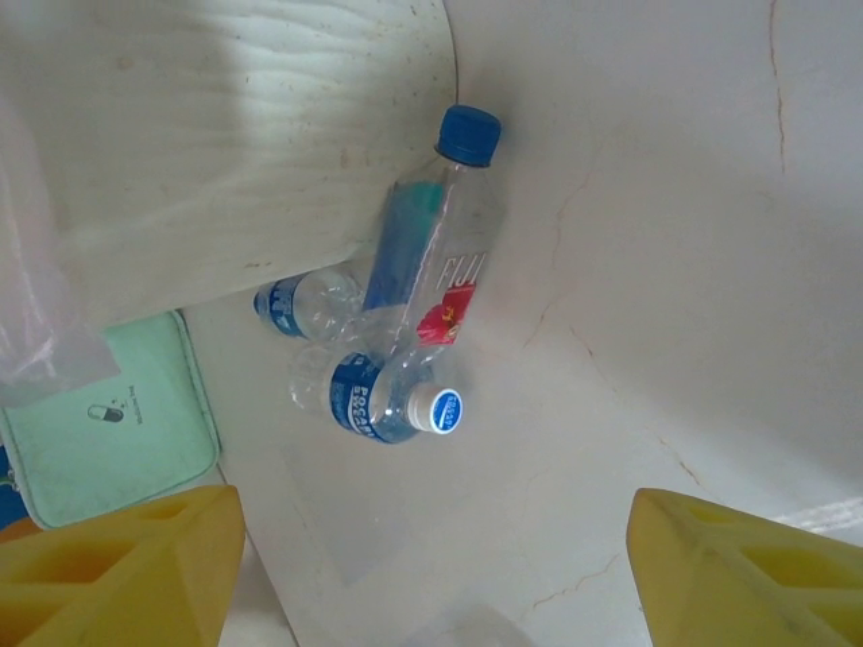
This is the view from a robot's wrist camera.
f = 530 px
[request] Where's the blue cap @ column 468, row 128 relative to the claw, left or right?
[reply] right
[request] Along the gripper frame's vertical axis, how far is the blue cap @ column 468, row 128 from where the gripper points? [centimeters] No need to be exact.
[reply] 4 cm up
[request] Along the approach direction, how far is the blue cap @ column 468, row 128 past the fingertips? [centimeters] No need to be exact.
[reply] 21 cm
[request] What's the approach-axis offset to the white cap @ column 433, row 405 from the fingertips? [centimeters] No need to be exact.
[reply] 20 cm
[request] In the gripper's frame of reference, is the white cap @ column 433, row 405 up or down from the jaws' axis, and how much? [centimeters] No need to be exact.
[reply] 12 cm down
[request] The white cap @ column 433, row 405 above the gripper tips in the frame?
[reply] yes
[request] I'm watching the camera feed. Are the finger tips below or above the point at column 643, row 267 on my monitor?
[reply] below
